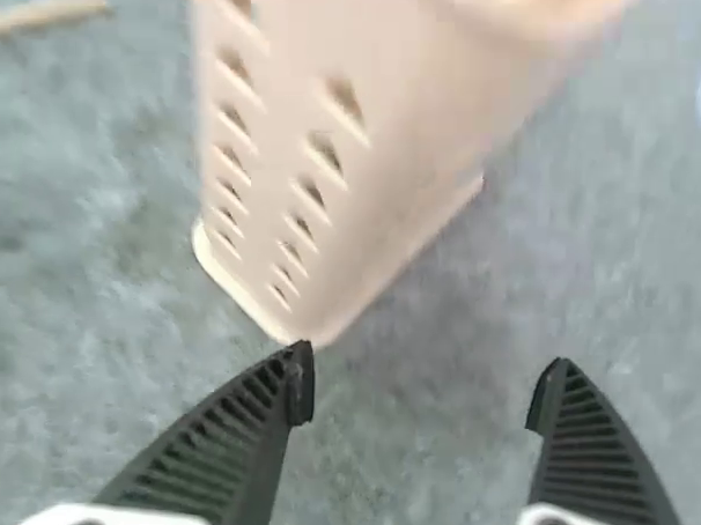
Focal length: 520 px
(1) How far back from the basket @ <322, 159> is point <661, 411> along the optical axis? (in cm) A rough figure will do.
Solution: Roughly 11cm farther from the camera.
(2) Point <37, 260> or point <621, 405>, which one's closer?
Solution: That would be point <37, 260>.
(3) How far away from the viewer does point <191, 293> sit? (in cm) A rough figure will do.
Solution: Somewhere near 19cm.
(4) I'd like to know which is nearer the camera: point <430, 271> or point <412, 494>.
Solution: Point <412, 494> is closer to the camera.
